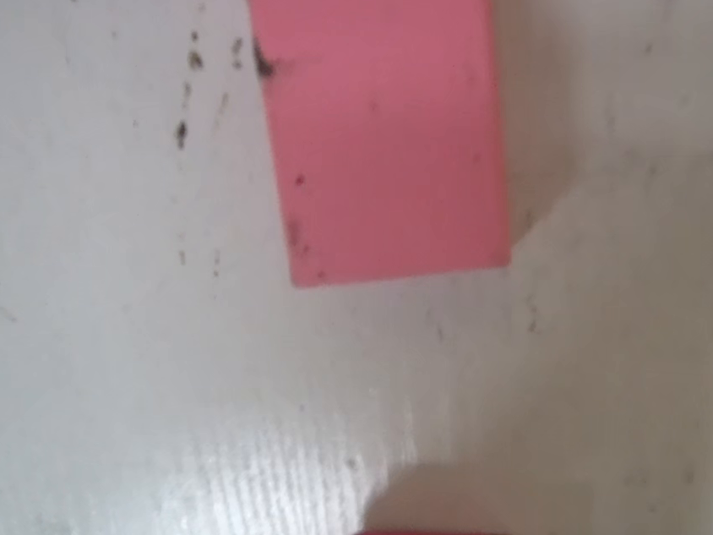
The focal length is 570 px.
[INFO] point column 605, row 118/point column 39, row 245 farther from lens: Point column 39, row 245
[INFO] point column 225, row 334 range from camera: 4.0 inches
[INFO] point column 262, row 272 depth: 3.9 inches
